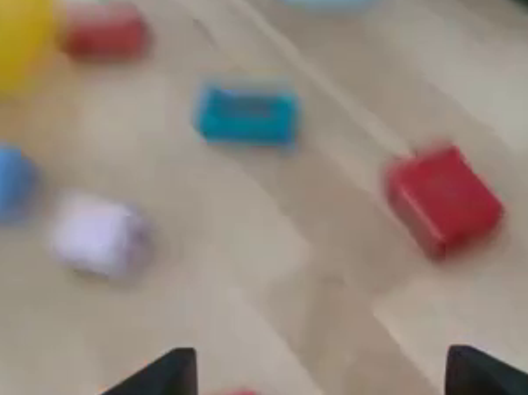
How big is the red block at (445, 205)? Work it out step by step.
True size ≈ 6.0 cm
Endpoints: (410, 158), (471, 239)
Apparent size = √((471 − 410)² + (239 − 158)²) = 101 px
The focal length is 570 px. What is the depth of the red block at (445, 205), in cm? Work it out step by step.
Distance from the camera = focal length × true size ÷ apparent size = 570 × 6.0 ÷ 101 = 33.9 cm
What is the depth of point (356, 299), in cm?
32.3
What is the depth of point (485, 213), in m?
0.308
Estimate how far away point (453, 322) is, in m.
0.308
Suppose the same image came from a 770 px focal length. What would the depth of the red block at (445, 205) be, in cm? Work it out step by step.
Distance from the camera = focal length × true size ÷ apparent size = 770 × 6.0 ÷ 101 = 45.7 cm
